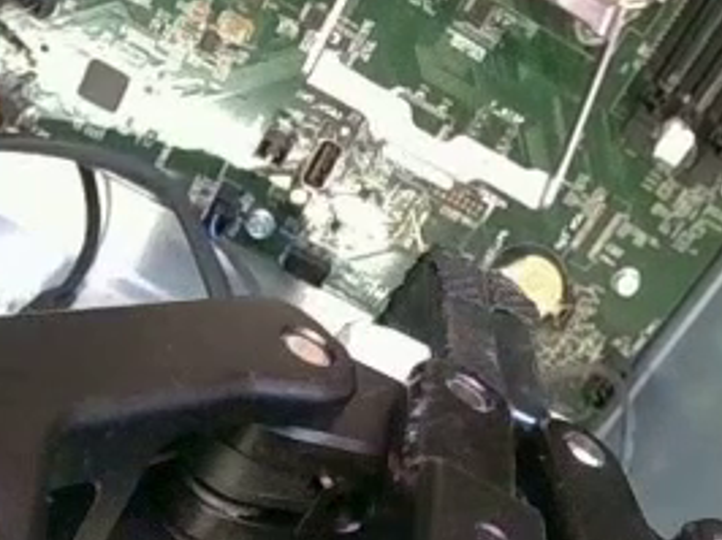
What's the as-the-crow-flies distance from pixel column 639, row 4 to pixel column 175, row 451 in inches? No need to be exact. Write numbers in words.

Eight inches

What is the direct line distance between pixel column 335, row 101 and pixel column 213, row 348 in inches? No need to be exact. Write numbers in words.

Seven inches

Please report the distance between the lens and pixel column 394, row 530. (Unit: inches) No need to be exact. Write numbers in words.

Four inches

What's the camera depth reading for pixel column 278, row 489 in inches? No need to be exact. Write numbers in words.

Four inches

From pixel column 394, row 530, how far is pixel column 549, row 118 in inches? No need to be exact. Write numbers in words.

Eight inches

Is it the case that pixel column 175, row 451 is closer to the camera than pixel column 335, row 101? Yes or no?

Yes

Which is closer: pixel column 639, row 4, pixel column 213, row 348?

Pixel column 213, row 348

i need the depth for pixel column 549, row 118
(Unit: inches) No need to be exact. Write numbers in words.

Eleven inches

